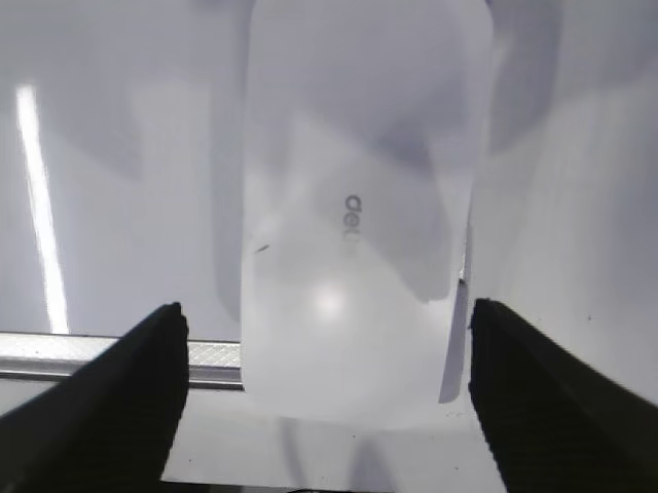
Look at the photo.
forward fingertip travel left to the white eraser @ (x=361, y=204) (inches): 1.0
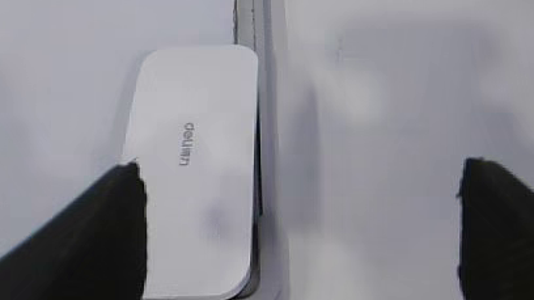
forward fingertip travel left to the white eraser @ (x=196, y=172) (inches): 5.6
